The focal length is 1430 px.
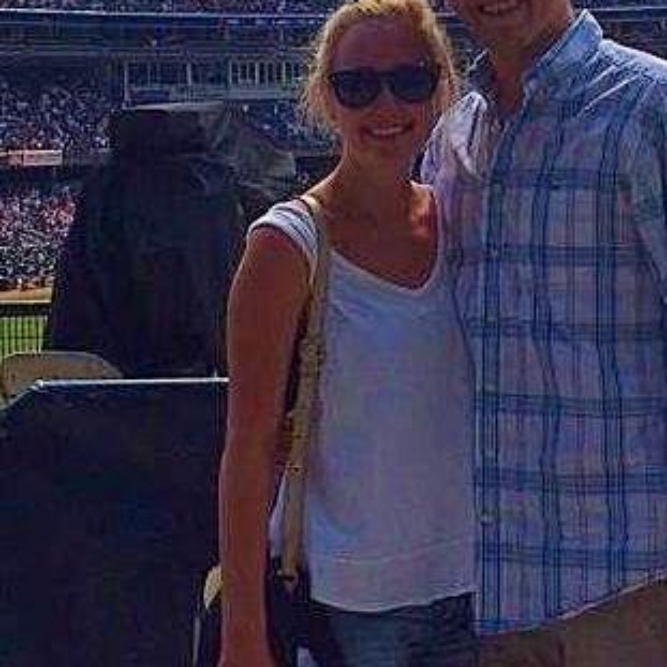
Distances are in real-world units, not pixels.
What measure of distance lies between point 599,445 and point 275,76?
49.5 m

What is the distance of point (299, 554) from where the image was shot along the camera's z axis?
2543mm

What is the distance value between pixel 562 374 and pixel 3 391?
215 centimetres

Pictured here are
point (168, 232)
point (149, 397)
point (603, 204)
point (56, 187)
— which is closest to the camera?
point (603, 204)

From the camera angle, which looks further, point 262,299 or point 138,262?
point 138,262

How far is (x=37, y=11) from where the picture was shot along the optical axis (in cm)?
4682

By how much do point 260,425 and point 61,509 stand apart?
0.76 meters

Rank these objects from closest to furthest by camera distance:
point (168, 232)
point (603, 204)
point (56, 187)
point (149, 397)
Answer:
point (603, 204)
point (149, 397)
point (168, 232)
point (56, 187)

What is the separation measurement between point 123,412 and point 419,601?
797 mm

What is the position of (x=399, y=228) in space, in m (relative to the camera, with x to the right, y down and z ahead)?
(0.12, -0.18, 2.50)

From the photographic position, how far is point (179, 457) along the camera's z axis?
2.99m

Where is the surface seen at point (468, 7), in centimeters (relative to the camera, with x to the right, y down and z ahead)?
(23, -56, 240)

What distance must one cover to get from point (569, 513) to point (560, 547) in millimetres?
59

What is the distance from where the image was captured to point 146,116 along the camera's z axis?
15.0 ft

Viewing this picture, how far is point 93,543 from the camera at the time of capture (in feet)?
9.93

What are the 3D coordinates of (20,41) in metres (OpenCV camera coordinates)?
(-10.14, -9.47, 46.78)

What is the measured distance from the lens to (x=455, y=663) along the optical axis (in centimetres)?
260

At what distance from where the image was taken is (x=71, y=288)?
15.0 ft

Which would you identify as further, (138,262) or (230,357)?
(138,262)

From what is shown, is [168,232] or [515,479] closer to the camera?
[515,479]

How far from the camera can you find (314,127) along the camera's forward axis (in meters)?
2.68

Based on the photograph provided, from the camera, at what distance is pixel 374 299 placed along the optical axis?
2.42 metres

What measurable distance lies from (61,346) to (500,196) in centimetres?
252
